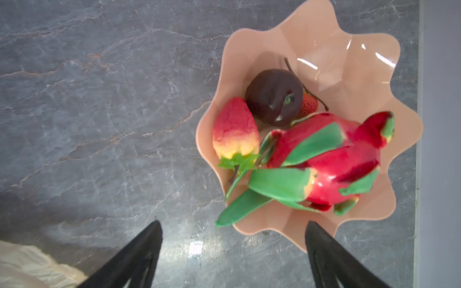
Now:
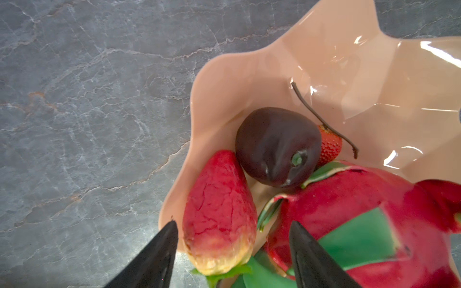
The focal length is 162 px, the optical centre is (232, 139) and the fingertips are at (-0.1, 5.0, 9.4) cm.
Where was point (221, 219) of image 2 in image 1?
[240, 125]
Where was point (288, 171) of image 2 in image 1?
[281, 107]
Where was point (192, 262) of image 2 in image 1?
[221, 152]
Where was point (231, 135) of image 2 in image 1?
[242, 91]
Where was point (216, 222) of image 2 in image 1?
[237, 124]
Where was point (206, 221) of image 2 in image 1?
[231, 124]
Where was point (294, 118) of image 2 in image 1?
[286, 73]
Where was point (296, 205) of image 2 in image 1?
[285, 135]
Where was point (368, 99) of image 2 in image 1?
[335, 76]
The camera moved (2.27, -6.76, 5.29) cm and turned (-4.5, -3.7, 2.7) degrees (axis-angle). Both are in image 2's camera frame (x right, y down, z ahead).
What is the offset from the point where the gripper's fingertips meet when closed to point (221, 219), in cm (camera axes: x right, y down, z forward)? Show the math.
In image 1: (240, 125)
Lens distortion: small
Corrected for the turn = (240, 125) rotated by (4.5, 3.7, -2.7) degrees = (250, 111)
Disparity in y = 111 - 219 = -108 px
Pixels from centre = 111 - 139 = -28 px
Depth = (focal length * move down - pixels from centre * move ahead) / disparity = (162 * (-6.76) - (-28) * 5.29) / (-108) = (-1095.12 - (-148.12)) / (-108) = -947 / (-108) = 8.8 cm
Right of the camera: about -0.6 cm
Down from the camera: about 4.1 cm
Offset = (right, down, depth) - fingertips = (-0.6, 4.1, 8.8) - (-0.1, 5.0, 9.4) = (-0.5, -0.9, -0.6) cm
If I closed now, would that point be between the fingertips? maybe
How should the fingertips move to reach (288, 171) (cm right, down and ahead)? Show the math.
In image 1: (281, 107)
Lens distortion: small
Corrected for the turn = (281, 107) rotated by (4.5, 3.7, -2.7) degrees = (292, 90)
Disparity in y = 90 - 171 = -81 px
Pixels from centre = 90 - 139 = -49 px
Depth = (focal length * move down - pixels from centre * move ahead) / disparity = (162 * (-6.76) - (-49) * 5.29) / (-81) = (-1095.12 - (-259.21)) / (-81) = -835.91 / (-81) = 10.3 cm
Right of the camera: about 3.6 cm
Down from the camera: about 1.9 cm
Offset = (right, down, depth) - fingertips = (3.6, 1.9, 10.3) - (-0.1, 5.0, 9.4) = (3.7, -3.1, 0.9) cm
If I closed now, would that point be between the fingertips? no
